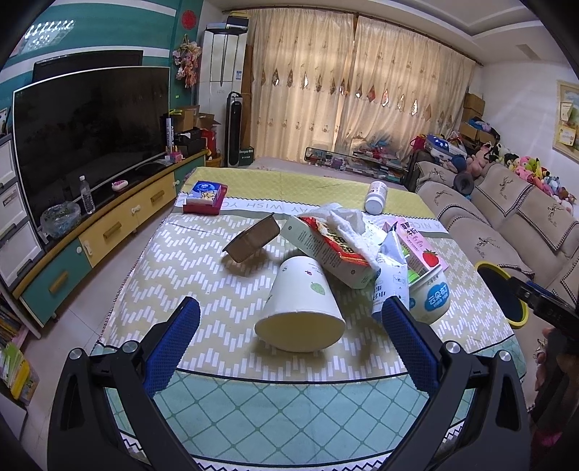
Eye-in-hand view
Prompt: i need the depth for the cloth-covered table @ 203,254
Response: 305 millimeters.

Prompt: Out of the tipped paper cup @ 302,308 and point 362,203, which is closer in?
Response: The tipped paper cup @ 302,308.

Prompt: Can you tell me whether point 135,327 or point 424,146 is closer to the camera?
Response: Point 135,327.

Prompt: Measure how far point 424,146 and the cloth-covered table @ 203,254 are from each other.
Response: 2740 millimeters.

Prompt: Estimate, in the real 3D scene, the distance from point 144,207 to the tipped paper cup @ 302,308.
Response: 1640 millimeters.

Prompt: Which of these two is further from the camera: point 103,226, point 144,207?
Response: Point 144,207.

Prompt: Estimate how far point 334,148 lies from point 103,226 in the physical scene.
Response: 2723 millimeters.

